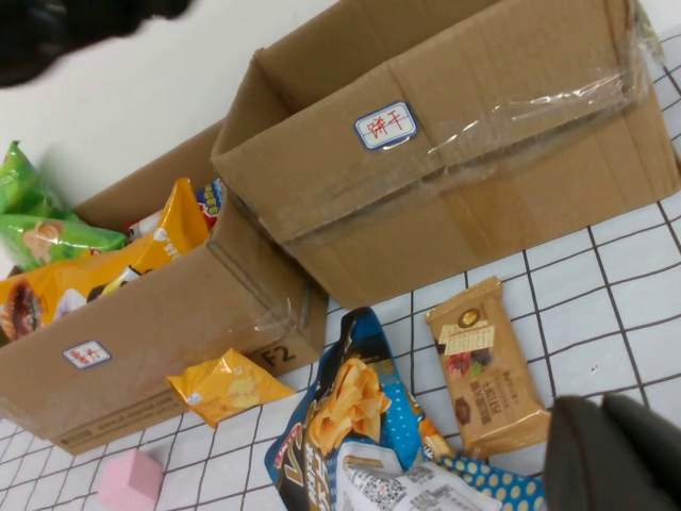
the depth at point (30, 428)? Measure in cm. about 62.2 cm
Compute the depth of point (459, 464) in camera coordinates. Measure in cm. about 36.5 cm
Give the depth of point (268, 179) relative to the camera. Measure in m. about 0.454 m
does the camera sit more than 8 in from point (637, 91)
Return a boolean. true
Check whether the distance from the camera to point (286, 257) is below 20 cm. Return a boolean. false
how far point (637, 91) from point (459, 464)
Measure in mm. about 242 mm
